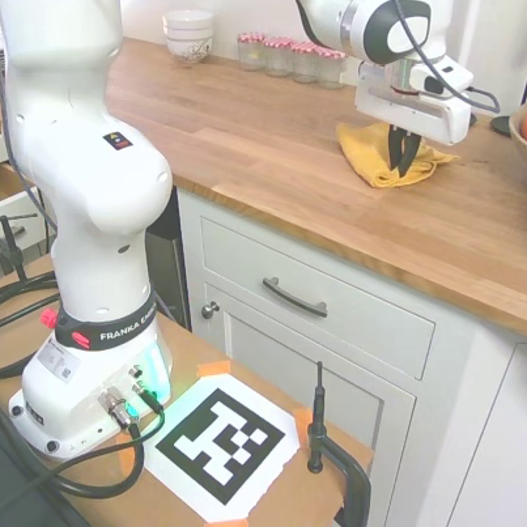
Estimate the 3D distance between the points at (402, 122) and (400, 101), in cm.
3.4
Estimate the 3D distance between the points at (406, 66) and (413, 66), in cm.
1.1
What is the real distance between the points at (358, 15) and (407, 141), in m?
0.253
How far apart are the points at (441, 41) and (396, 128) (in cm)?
16.0
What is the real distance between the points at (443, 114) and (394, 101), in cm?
9.3
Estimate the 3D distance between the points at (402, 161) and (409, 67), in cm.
17.7
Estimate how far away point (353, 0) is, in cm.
69.3
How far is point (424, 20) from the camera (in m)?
0.684
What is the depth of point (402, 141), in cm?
85.8
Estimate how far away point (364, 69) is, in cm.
86.8
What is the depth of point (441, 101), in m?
0.750
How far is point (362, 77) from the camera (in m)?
0.859
